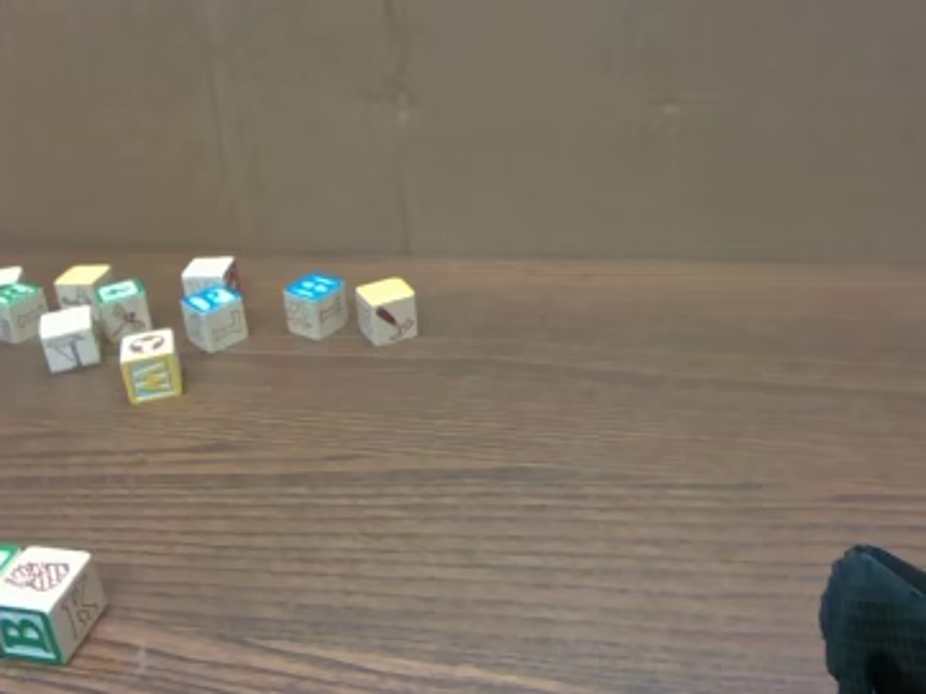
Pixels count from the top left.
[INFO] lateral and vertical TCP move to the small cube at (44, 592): Left by 0.147m / down by 0.167m.
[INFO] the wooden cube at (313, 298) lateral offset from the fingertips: Left by 0.076m.
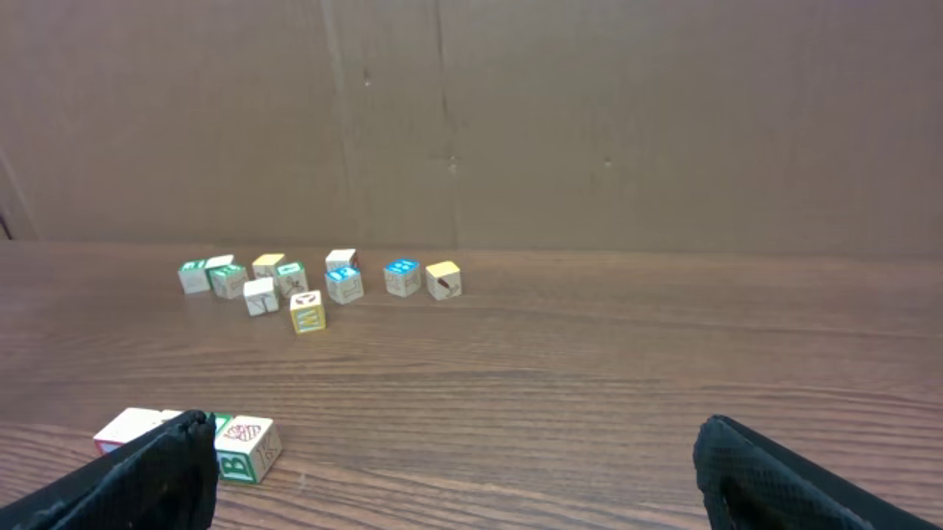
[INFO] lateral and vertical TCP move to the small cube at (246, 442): Left by 0.147m / down by 0.167m.
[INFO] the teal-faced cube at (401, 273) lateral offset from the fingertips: Left by 0.076m.
